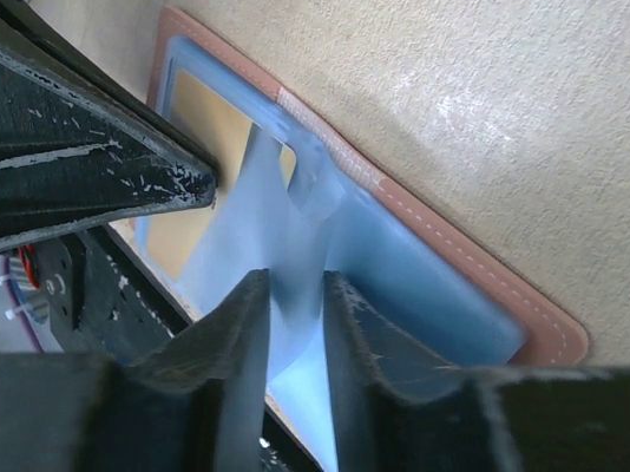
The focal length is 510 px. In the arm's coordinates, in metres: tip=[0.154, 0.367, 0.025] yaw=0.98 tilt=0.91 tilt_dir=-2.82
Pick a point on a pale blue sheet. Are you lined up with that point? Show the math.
Pale blue sheet: pixel (260, 225)
Spot straight below the gripper: (312, 279)
Gap right in the picture: about -0.024 m
Gap up in the picture: about 0.010 m
Picture right, in the arm's axes = (cos(yaw), sin(yaw)) = (cos(0.98), sin(0.98)) = (0.557, 0.830)
Picture up, in the arm's axes = (-sin(yaw), cos(yaw)) = (-0.830, 0.557)
Move = gap right * picture right + gap up * picture up = -0.024 * (0.557, 0.830) + 0.010 * (-0.830, 0.557) = (-0.022, -0.014) m
Target = tip + move = (0.154, 0.367) + (-0.022, -0.014) = (0.132, 0.353) m
Distance to move = sqrt((-0.022)^2 + (-0.014)^2) = 0.026 m
Lined up (within 0.02 m)? 0.026 >= 0.02, so no
